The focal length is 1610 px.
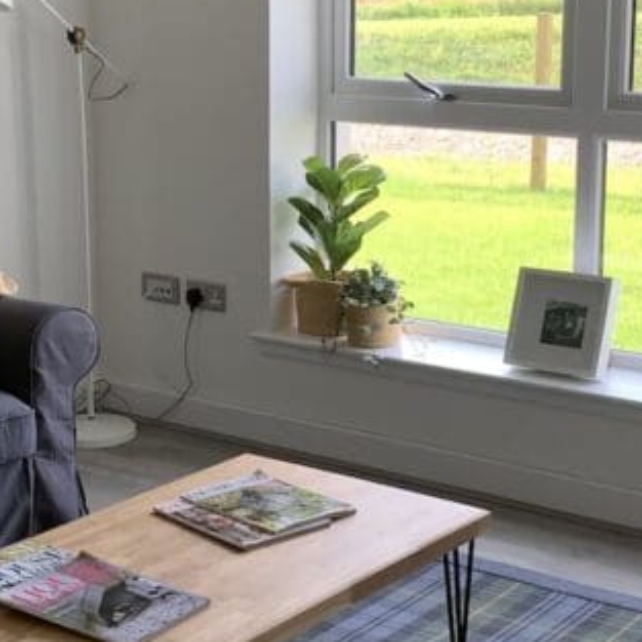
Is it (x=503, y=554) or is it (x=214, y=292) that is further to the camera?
(x=214, y=292)

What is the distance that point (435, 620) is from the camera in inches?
140

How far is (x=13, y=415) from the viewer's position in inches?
147

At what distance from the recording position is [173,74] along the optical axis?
486 cm

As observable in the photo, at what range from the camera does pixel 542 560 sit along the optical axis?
156 inches

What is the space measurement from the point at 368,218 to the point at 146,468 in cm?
99

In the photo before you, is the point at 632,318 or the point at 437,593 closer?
the point at 437,593

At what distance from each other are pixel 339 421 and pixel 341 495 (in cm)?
148

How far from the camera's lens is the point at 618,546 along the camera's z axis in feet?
13.3

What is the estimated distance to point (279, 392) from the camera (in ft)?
15.8

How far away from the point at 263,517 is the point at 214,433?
1947 mm

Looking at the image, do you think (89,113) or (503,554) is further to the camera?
(89,113)

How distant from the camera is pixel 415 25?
4.65 m

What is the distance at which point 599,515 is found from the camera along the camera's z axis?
13.8 ft

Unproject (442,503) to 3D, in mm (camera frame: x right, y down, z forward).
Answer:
(239, 360, 3192)

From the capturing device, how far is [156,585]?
2.71 meters

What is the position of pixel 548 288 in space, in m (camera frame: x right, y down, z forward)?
(0.62, -0.09, 4.37)

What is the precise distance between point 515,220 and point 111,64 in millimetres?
1373

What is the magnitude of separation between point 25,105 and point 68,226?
1.39ft

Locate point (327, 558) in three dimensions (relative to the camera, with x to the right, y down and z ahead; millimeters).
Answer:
(11, 422, 2869)

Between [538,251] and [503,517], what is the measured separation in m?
0.77
